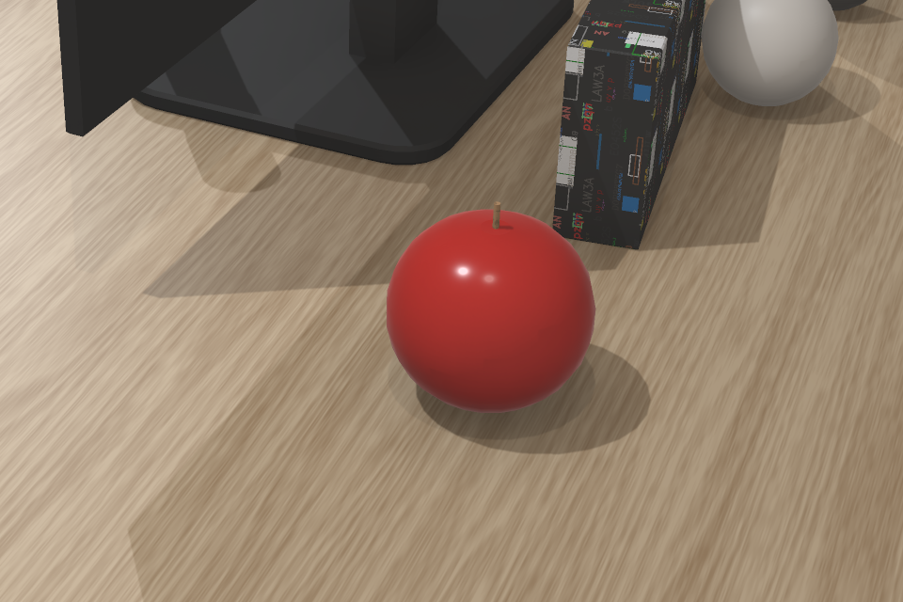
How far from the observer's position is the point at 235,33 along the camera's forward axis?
3.326ft

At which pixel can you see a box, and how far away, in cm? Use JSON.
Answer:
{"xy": [623, 114], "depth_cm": 83.5}

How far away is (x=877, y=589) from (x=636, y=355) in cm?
15.7

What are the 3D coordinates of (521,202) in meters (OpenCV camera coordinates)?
(0.032, -0.045, 0.899)

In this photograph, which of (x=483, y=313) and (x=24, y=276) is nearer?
(x=483, y=313)

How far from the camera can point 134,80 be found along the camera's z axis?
799 mm

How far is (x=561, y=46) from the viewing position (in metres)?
1.04

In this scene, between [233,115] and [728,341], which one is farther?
[233,115]

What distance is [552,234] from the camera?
0.74 m

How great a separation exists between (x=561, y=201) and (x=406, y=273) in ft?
0.49

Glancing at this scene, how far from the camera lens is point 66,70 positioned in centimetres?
75.9

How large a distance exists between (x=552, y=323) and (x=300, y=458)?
0.346 ft

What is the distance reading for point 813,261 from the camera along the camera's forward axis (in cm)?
86.6

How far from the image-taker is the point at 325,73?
979 millimetres

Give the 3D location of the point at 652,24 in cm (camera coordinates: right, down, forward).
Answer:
(8.6, -11.8, 84.5)

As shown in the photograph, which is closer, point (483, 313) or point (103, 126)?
point (483, 313)

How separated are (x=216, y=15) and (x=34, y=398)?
19.7cm

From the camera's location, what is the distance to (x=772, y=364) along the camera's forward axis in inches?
31.35
